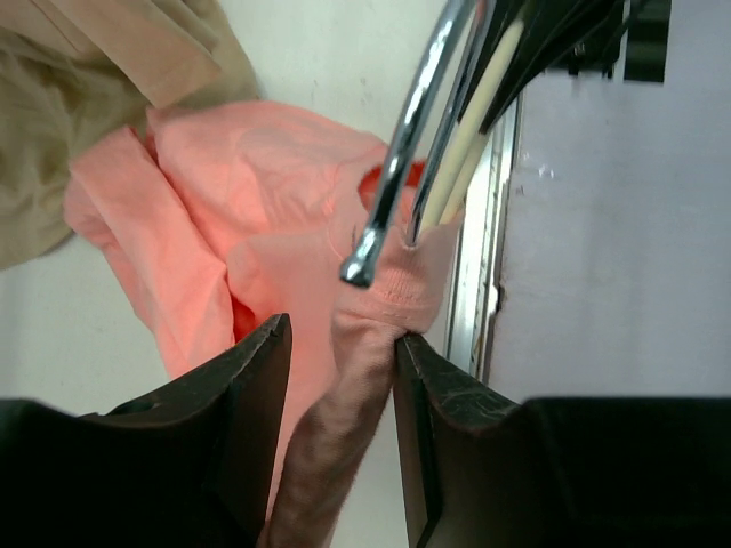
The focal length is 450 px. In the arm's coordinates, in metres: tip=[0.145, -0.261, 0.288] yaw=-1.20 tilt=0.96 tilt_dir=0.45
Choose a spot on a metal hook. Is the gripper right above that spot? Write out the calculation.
Metal hook: at (359, 267)
Where the gripper would land: (340, 328)
Gap right in the image ≈ 0.010 m
Gap up in the image ≈ 0.018 m
Image right, in the arm's axes = (cos(yaw), sin(yaw)) = (cos(-1.20), sin(-1.20)) = (0.362, -0.932)
Image up, in the arm's axes = (-sin(yaw), cos(yaw)) = (0.932, 0.362)
Move = gap right × image right + gap up × image up = 0.010 × (0.362, -0.932) + 0.018 × (0.932, 0.362) = (0.020, -0.003) m
Target = tip + move = (0.145, -0.261) + (0.020, -0.003) = (0.165, -0.264) m
Length of the move = √(0.020² + (-0.003)²) = 0.02022 m
Lined up (within 0.02 m)? 0.02022 ≥ 0.02, so no
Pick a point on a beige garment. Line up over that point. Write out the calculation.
Beige garment: at (178, 39)
Where the gripper would land: (340, 328)
Gap right in the image ≈ -0.126 m
Gap up in the image ≈ 0.182 m
Image right, in the arm's axes = (cos(yaw), sin(yaw)) = (cos(-1.20), sin(-1.20)) = (0.362, -0.932)
Image up, in the arm's axes = (-sin(yaw), cos(yaw)) = (0.932, 0.362)
Move = gap right × image right + gap up × image up = -0.126 × (0.362, -0.932) + 0.182 × (0.932, 0.362) = (0.124, 0.183) m
Target = tip + move = (0.145, -0.261) + (0.124, 0.183) = (0.269, -0.078) m
Length of the move = √(0.124² + 0.183²) = 0.221 m
Lined up already (within 0.02 m)? 0.221 ≥ 0.02, so no
